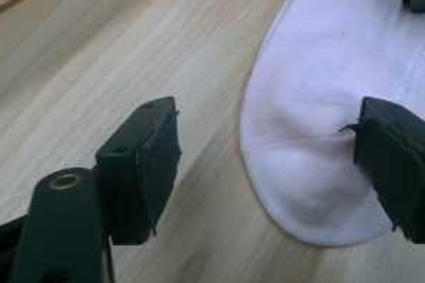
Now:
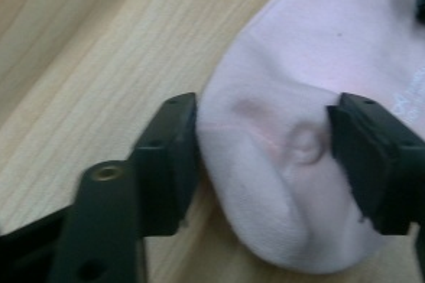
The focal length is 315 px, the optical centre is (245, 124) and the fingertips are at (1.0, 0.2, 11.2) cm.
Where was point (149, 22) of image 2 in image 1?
[177, 14]
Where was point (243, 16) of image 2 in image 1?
[257, 17]
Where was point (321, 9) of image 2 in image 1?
[325, 15]
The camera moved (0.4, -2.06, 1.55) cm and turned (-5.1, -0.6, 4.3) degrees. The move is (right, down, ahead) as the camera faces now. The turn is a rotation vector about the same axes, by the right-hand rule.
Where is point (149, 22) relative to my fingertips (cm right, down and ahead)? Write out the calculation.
Match in image 1: (177, 14)
Lens distortion: small
With the camera's turn undone = (177, 14) rotated by (5.1, 0.6, -4.3) degrees = (169, -13)
Disparity in y = -13 − 22 = -35 px
Pixels from centre = -13 − 124 = -137 px
Depth = (focal length × move down − pixels from centre × move ahead) ÷ disparity = (315 × (-2.06) − (-137) × 1.55) ÷ (-35) = (-648.9 − (-212.35)) ÷ (-35) = -436.55 ÷ (-35) = 12.5 cm
Right of the camera = (x − centre x) × depth ÷ focal length = (149 − 245) × 12.5 ÷ 315 = -3.8 cm
Down from the camera = (y − centre y) × depth ÷ focal length = (22 − 124) × 12.5 ÷ 315 = -4.0 cm
From the fingertips = (right, down, depth) − fingertips = (-3.8, -4.0, 12.5) − (1.0, 0.2, 11.2) = (-4.8, -4.2, 1.3) cm
If I closed now, would that point be between the fingertips? no
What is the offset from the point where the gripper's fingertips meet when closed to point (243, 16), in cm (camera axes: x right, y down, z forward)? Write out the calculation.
Match in image 1: (257, 17)
Lens distortion: small
With the camera's turn undone = (257, 17) rotated by (5.1, 0.6, -4.3) degrees = (251, -16)
Disparity in y = -16 − 16 = -32 px
Pixels from centre = -16 − 124 = -140 px
Depth = (focal length × move down − pixels from centre × move ahead) ÷ disparity = (315 × (-2.06) − (-140) × 1.55) ÷ (-32) = (-648.9 − (-217)) ÷ (-32) = -431.9 ÷ (-32) = 13.5 cm
Right of the camera = (x − centre x) × depth ÷ focal length = (243 − 245) × 13.5 ÷ 315 = -0.1 cm
Down from the camera = (y − centre y) × depth ÷ focal length = (16 − 124) × 13.5 ÷ 315 = -4.6 cm
From the fingertips = (right, down, depth) − fingertips = (-0.1, -4.6, 13.5) − (1.0, 0.2, 11.2) = (-1.1, -4.8, 2.3) cm
If I closed now, would that point be between the fingertips? no
